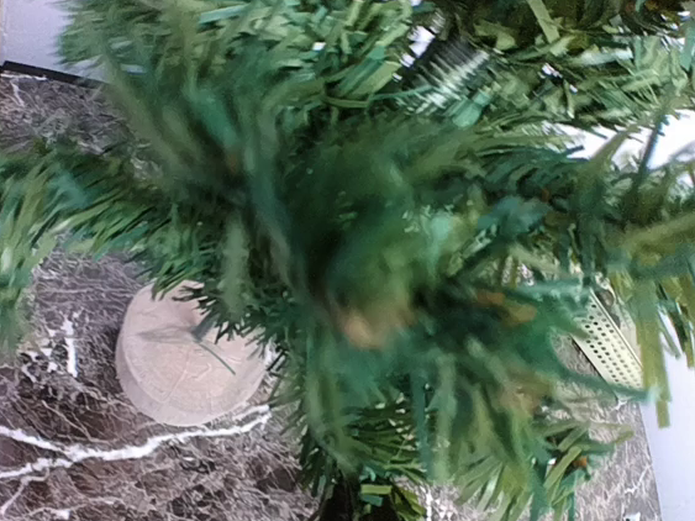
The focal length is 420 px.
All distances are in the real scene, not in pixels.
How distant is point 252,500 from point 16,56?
0.46m

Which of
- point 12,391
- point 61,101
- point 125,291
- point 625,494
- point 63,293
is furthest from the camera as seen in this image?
point 625,494

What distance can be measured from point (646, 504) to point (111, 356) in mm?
879

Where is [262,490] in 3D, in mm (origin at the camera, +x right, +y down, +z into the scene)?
(-60, 161, 263)

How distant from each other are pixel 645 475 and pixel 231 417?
79.1cm

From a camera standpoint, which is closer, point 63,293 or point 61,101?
point 63,293

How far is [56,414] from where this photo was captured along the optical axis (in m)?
0.21

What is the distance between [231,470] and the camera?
0.26m

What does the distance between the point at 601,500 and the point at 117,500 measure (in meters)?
0.63

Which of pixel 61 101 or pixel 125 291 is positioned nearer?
pixel 125 291

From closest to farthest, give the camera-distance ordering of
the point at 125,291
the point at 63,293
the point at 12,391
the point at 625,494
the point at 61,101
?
the point at 12,391
the point at 63,293
the point at 125,291
the point at 61,101
the point at 625,494

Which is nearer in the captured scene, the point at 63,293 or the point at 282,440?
the point at 63,293

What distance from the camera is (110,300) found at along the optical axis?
0.27m

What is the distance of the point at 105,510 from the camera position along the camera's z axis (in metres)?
0.20

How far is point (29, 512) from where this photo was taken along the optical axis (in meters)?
0.17

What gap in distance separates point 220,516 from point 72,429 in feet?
0.37

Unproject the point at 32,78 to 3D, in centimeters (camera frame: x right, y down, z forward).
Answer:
(-29.6, -17.4, 29.8)

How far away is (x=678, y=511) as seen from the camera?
2.028 ft

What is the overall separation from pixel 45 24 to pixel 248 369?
37.2cm

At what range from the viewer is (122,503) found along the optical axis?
0.680 feet

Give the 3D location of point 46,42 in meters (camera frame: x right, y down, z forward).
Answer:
(-0.294, -0.216, 0.304)

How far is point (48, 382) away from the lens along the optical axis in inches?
8.49

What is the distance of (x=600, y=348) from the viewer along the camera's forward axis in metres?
0.60
